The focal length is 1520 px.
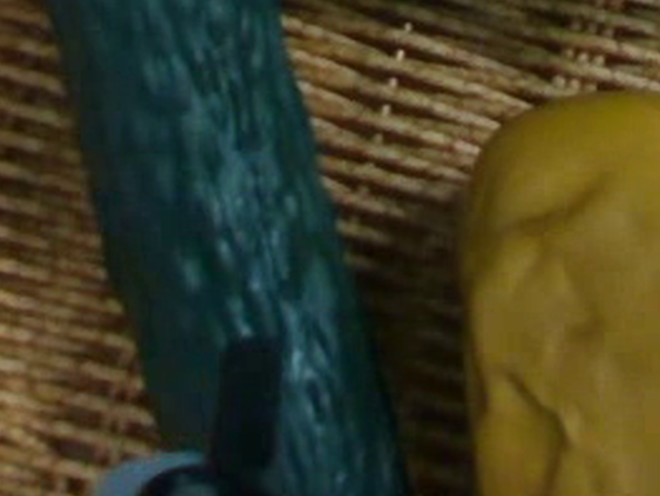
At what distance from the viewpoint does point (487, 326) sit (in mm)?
205

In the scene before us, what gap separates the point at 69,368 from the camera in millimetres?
262

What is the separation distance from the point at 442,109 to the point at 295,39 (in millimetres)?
29

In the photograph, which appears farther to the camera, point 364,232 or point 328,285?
point 364,232

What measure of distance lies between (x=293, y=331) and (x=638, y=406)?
0.159 feet

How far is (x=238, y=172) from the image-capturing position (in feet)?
0.70

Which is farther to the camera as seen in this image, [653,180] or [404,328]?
[404,328]

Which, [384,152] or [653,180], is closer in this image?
[653,180]

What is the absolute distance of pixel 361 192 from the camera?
0.26 metres

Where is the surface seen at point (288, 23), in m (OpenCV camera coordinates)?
(-0.007, -0.040, 0.268)

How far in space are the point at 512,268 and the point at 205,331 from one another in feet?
0.14

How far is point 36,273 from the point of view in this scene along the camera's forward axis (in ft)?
0.87

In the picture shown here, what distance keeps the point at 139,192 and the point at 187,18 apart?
0.99 inches

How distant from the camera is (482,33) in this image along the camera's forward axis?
0.27m

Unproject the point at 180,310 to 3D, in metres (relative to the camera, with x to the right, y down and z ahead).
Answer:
(-0.021, 0.009, 0.214)

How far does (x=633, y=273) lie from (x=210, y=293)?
5.8 cm

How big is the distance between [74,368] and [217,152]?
0.07 meters

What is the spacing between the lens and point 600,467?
19.7 cm

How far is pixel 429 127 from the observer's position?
264 millimetres

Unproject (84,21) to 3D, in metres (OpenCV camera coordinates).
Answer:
(-0.034, -0.032, 0.211)

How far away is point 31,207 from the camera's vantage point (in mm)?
267
